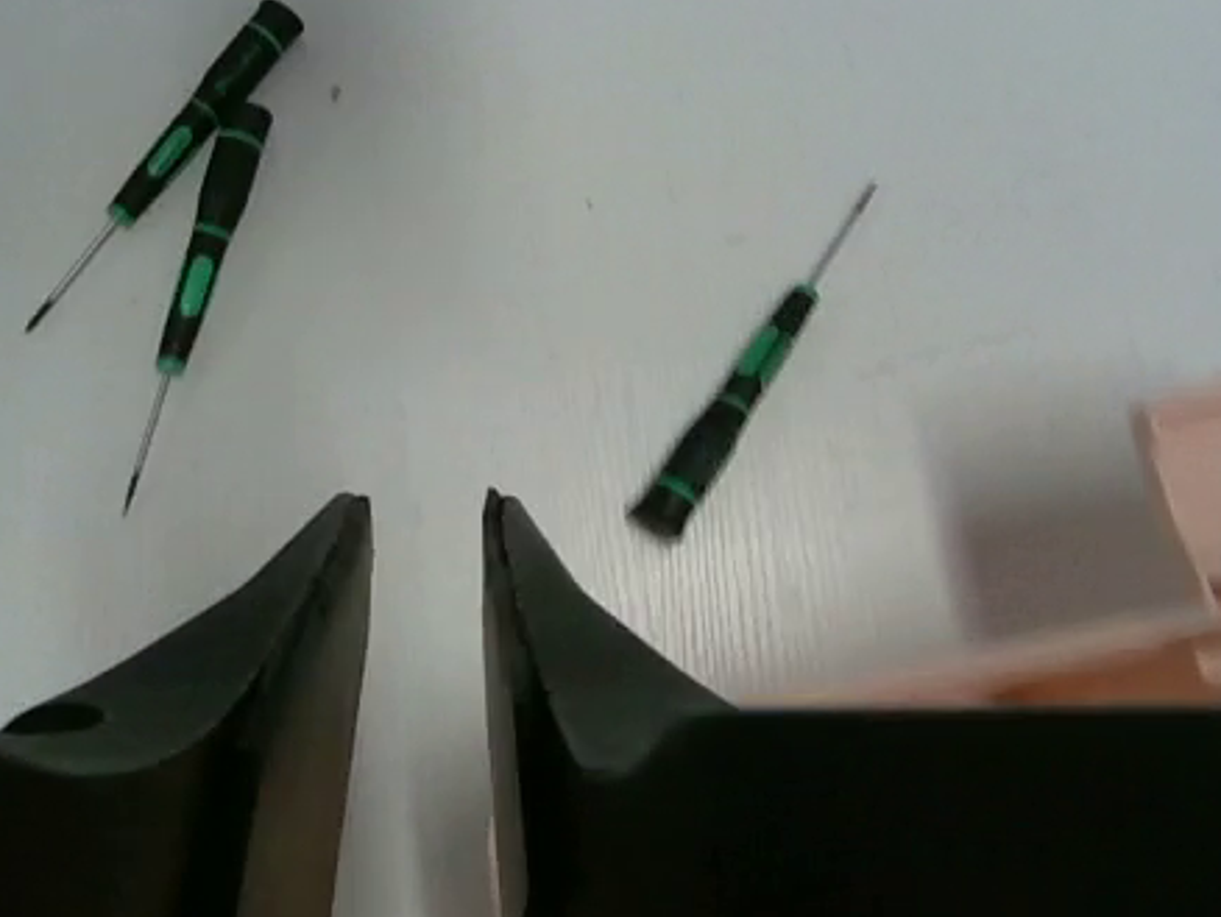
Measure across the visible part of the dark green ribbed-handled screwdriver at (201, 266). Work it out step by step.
Actual size ≈ 14.6 cm
Edges: (127, 511), (252, 103)
Size in pixels = √((252 - 127)² + (511 - 103)²) = 427 px
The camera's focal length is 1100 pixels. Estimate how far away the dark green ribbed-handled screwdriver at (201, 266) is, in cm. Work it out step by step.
Distance = focal length · actual size / size in pixels = 1100 · 14.6 / 427 = 37.6 cm
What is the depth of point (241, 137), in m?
0.380
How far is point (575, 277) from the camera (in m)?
0.376
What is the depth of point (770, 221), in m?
0.379
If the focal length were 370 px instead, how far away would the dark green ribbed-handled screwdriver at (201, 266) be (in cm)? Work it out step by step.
Distance = focal length · actual size / size in pixels = 370 · 14.6 / 427 = 12.7 cm
